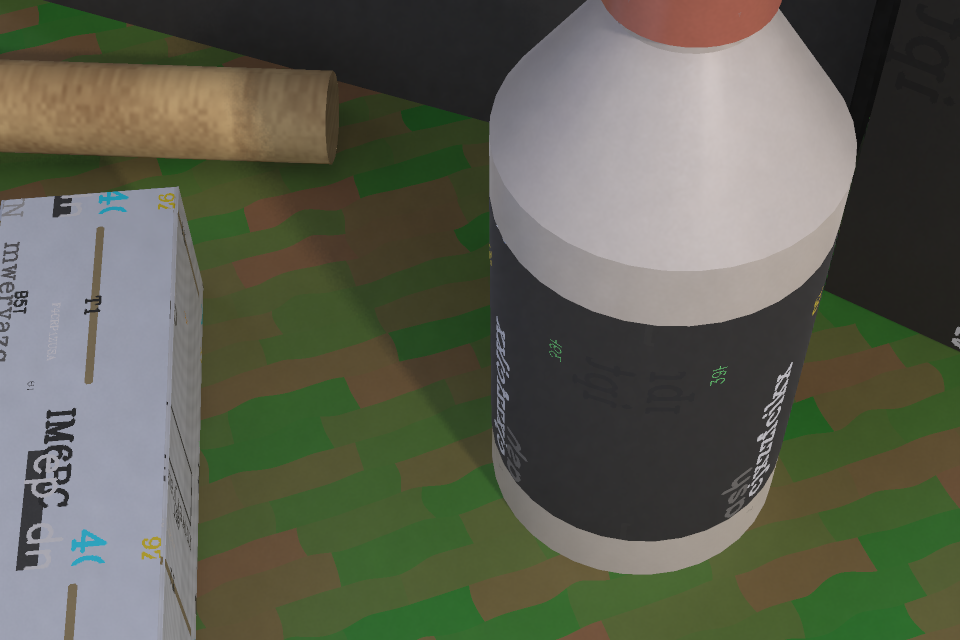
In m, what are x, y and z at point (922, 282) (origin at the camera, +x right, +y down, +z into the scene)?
(0.106, -0.009, 0.363)

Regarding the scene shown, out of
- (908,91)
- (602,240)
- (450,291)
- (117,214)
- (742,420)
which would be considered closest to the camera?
(602,240)

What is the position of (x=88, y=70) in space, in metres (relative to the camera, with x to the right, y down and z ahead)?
(-0.103, -0.066, 0.401)

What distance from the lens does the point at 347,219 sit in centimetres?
40.2

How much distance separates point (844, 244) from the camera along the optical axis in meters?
0.369

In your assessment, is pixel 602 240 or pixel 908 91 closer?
pixel 602 240

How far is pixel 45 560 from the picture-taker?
0.973 feet

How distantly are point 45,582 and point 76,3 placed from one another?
21.8cm

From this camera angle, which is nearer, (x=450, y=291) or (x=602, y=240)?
(x=602, y=240)

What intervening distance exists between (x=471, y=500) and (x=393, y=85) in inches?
5.30

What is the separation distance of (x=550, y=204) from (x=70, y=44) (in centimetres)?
23.7

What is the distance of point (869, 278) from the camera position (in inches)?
14.65

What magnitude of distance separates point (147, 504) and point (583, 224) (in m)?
0.111

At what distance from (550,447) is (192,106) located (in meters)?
0.149

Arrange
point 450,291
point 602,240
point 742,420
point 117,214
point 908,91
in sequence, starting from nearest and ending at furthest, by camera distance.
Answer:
point 602,240
point 742,420
point 908,91
point 117,214
point 450,291

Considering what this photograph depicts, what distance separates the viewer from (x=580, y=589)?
0.335 m

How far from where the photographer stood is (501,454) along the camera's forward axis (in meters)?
0.337

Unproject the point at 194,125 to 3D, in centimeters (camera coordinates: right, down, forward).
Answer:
(-7.5, -5.1, 39.7)

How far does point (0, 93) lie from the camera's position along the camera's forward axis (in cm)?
39.8

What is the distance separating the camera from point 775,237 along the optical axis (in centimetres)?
25.5

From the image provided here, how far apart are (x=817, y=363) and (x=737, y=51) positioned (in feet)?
0.477

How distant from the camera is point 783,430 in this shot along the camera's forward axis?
1.057 ft

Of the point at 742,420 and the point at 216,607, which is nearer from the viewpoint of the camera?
the point at 742,420
